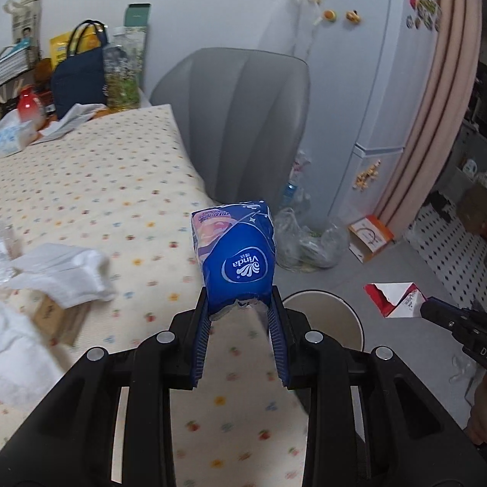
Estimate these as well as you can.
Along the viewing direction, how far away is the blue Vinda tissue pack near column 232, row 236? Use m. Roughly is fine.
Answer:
0.12
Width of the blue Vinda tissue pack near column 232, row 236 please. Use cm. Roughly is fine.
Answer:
4
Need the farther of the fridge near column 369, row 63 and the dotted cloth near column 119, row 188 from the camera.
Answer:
fridge
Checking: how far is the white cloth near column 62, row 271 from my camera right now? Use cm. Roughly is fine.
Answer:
14
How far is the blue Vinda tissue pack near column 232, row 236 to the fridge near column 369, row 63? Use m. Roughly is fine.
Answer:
0.94
